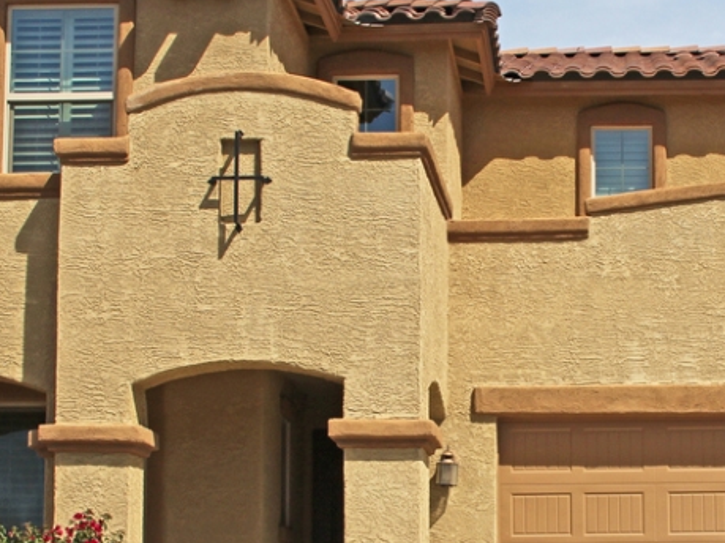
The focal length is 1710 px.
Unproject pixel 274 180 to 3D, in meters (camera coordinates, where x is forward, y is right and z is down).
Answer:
(14.24, -0.72, -0.74)

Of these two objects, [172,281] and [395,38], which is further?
[395,38]

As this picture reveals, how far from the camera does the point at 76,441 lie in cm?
1390

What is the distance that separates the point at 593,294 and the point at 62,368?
475cm

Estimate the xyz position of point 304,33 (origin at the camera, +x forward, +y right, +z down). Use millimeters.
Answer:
(17451, -575, -2373)

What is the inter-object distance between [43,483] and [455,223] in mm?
4457

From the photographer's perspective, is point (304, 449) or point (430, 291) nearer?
point (430, 291)

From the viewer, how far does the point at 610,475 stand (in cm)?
1512

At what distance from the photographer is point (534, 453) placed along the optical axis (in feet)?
49.9

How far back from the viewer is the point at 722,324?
1526 cm

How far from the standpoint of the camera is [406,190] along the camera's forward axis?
1410 centimetres

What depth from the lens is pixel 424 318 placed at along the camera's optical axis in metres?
14.1

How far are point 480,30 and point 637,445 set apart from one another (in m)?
4.54

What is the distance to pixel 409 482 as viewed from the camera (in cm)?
1372

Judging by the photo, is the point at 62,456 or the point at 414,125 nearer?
the point at 62,456

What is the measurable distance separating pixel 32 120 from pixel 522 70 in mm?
5432

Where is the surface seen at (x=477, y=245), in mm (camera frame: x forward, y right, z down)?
(15727, 1059, -239)

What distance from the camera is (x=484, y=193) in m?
18.5

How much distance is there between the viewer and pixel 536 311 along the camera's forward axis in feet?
50.9

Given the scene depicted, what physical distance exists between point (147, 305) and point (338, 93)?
236 cm

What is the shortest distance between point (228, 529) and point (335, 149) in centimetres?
349
